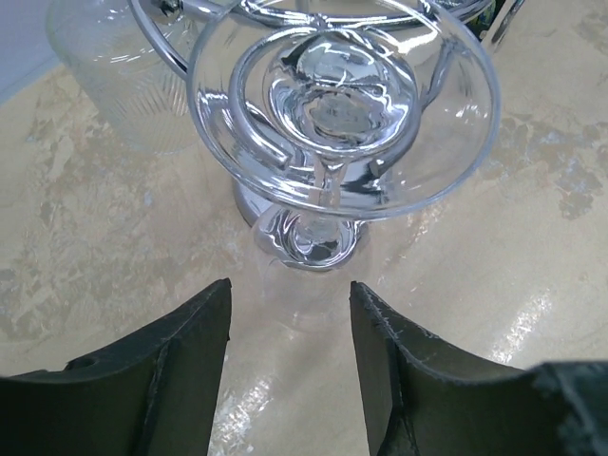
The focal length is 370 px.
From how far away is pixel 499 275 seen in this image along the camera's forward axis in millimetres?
330

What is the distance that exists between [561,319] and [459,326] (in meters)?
0.090

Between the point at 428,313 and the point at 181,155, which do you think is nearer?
the point at 428,313

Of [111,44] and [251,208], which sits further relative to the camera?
[251,208]

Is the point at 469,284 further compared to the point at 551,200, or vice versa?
the point at 551,200

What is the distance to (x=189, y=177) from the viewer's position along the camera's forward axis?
14.34 inches

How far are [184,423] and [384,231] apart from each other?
0.276 m

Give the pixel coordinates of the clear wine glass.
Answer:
(342,104)

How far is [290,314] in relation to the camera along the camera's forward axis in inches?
12.57

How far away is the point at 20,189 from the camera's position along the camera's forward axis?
0.361m

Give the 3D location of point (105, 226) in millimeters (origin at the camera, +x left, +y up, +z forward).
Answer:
(193, 4, 347)

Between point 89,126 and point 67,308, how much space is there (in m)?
0.189

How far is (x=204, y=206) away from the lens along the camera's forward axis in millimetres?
353

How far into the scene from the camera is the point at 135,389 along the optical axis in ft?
0.213

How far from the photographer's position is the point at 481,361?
75 millimetres

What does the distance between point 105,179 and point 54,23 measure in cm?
22.1

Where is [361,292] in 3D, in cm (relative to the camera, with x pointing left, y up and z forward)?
(-1.8, -2.2, 13.1)

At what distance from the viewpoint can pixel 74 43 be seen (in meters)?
0.166
